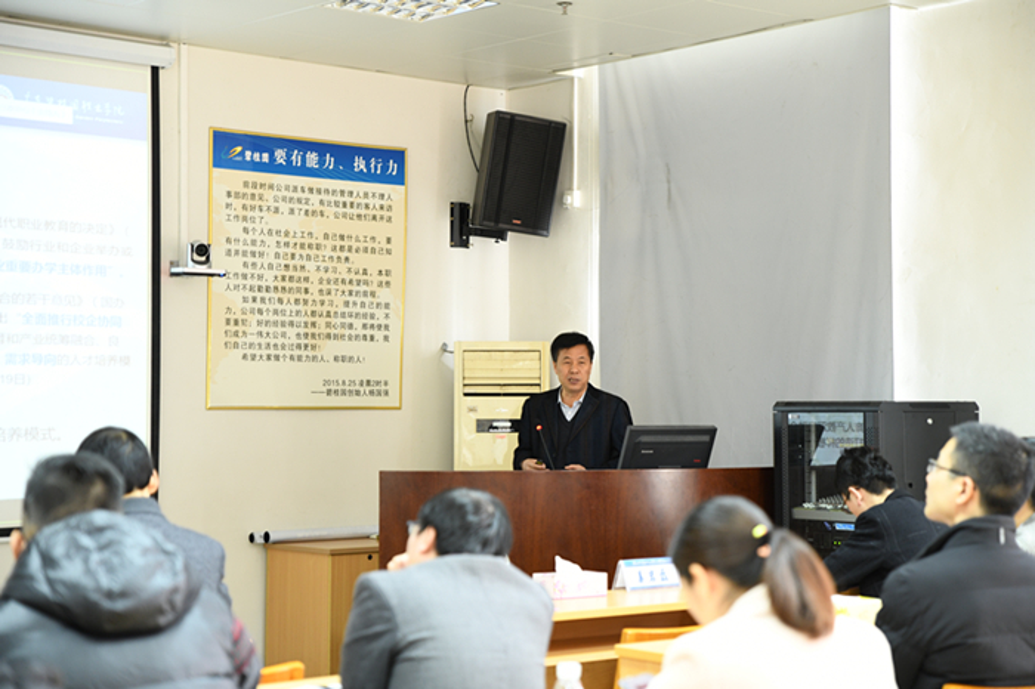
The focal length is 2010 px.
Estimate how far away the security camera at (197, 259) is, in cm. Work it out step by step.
Opposite edges: (169, 269), (225, 270)
True span ~ 27.1 cm
Apparent span = sqrt((225 - 169)**2 + (270 - 269)**2) = 56 px
Depth = focal length * true span / apparent span = 2010 * 27.1 / 56 = 972.7 cm
